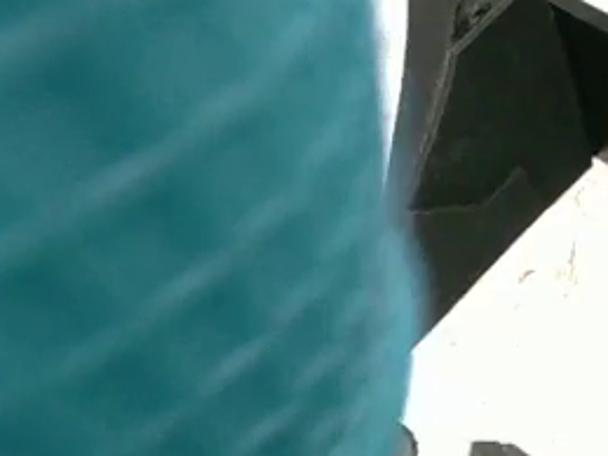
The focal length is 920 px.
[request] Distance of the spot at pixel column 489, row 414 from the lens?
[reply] The depth is 48.1 cm.
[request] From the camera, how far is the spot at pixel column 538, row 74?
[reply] Roughly 20.4 cm from the viewpoint.
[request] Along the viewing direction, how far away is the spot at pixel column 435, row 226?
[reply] That's 20.9 cm.
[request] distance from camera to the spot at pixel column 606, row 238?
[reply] It's 53.3 cm away.
